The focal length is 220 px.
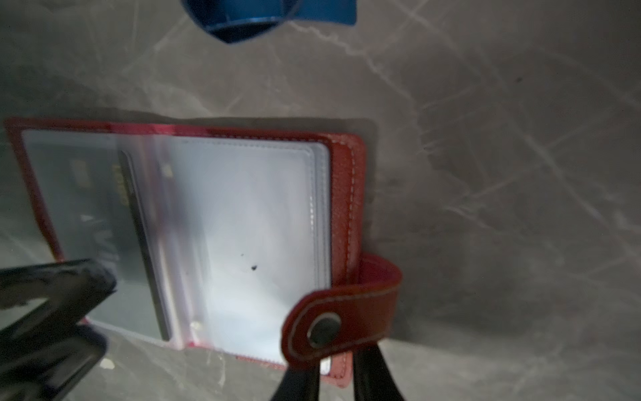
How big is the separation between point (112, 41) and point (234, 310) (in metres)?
0.104

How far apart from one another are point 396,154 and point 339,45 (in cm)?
3.3

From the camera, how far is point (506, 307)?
75 mm

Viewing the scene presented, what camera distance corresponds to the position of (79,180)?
0.311ft

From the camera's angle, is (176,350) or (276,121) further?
(176,350)

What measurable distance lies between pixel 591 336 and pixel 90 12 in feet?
0.634

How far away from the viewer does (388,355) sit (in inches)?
3.54

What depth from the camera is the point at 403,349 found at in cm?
8.8

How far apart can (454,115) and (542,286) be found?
2.31 inches

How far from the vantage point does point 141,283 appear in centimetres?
10.3

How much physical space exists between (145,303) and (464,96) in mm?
151

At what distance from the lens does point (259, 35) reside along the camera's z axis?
2.56 inches

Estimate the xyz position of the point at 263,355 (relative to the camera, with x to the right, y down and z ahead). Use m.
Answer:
(-0.029, 0.068, 0.103)

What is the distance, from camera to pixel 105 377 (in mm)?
141

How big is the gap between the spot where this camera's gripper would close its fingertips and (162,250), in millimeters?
78

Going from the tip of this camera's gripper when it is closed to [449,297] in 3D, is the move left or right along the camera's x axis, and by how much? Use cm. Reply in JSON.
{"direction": "right", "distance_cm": 4.2}

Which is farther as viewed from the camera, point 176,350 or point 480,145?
point 176,350

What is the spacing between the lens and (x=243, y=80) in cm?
7.1

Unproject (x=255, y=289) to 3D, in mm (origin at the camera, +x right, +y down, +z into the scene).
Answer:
(-30, 36, 93)

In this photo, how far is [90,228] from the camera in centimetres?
10.0

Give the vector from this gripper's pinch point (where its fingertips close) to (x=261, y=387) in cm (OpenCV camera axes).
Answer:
(-3.3, 3.6, 1.4)

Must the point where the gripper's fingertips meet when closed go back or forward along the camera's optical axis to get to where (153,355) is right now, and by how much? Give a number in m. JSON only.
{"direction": "forward", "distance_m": 0.029}

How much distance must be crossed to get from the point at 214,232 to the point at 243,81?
0.054m

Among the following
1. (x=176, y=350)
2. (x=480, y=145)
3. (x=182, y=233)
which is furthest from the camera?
(x=176, y=350)

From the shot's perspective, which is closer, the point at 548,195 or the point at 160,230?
the point at 548,195

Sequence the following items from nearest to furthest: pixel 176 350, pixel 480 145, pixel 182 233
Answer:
1. pixel 480 145
2. pixel 182 233
3. pixel 176 350

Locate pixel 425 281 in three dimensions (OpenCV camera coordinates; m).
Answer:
(0.034, 0.027, 0.078)
